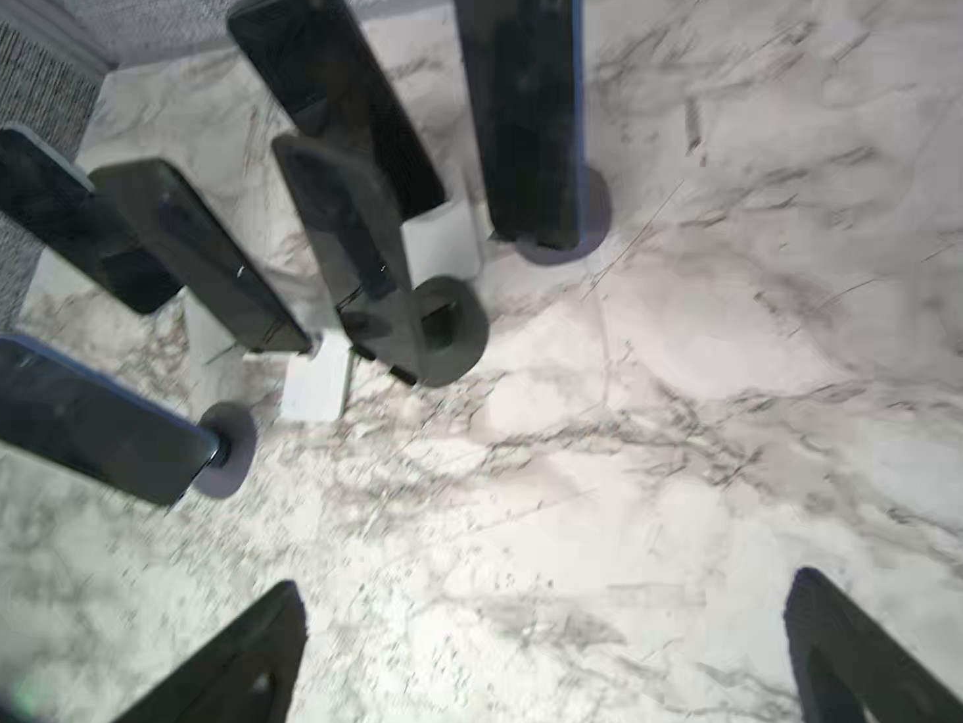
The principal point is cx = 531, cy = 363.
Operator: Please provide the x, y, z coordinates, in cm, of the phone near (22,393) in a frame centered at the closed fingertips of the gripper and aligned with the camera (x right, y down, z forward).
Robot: [-33.4, -2.6, 20.3]
